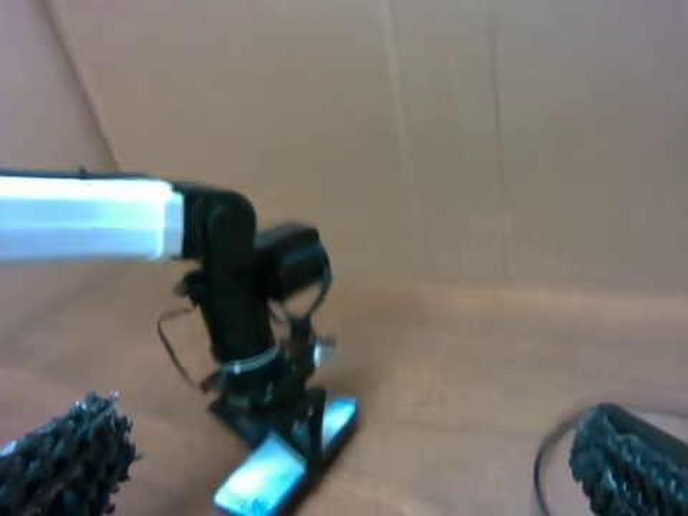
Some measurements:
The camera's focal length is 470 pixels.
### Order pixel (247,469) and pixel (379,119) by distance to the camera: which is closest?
pixel (247,469)

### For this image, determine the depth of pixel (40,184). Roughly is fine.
306 mm

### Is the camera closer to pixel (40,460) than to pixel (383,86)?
yes

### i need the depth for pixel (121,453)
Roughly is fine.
93 mm

